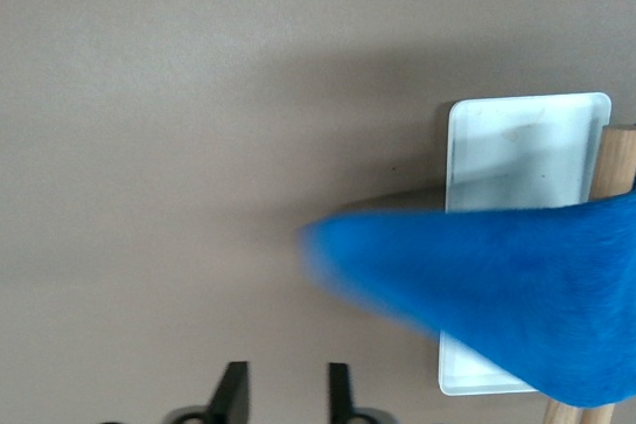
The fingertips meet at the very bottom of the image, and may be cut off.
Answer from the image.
The lateral offset of the towel @ (x=522, y=290) from the gripper fingertips is 4.6 inches to the right.
The lateral and vertical move bringing the gripper in line with the rods @ (x=615, y=161) is 5.4 inches to the right and 3.6 inches up.
Along where the gripper points, the separation between its tips and the towel @ (x=522, y=290) is 2.7 inches.
